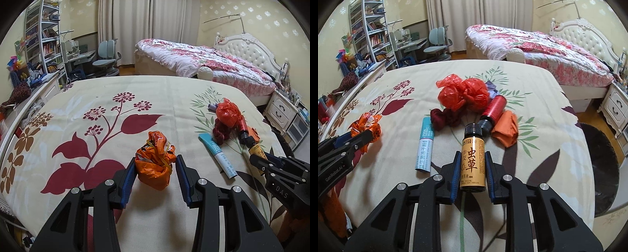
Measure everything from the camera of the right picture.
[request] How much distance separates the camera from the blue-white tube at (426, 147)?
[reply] 5.6 inches
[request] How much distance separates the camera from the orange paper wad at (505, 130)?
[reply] 5.8 inches
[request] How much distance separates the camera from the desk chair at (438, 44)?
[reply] 78.6 inches
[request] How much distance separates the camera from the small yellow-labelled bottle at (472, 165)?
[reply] 4.0 inches
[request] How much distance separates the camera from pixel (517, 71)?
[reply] 11.8 inches
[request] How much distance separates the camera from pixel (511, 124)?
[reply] 6.0 inches
